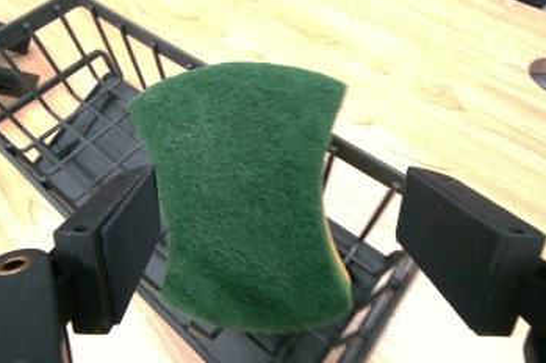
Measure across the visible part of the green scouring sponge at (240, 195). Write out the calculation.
Physical size ≈ 9.7 cm
Endpoints: (236, 63), (244, 328)
Size in the image = √((244 − 236)² + (328 − 63)²) = 265 px
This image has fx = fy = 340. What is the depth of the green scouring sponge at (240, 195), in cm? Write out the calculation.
Distance from the camera = focal length × physical size / size in the image = 340 × 9.7 / 265 = 12.4 cm
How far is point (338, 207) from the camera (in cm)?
23.1
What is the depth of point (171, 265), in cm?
13.1
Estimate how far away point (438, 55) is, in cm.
30.7
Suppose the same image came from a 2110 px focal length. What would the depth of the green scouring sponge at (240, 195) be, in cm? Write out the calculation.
Distance from the camera = focal length × physical size / size in the image = 2110 × 9.7 / 265 = 77.2 cm
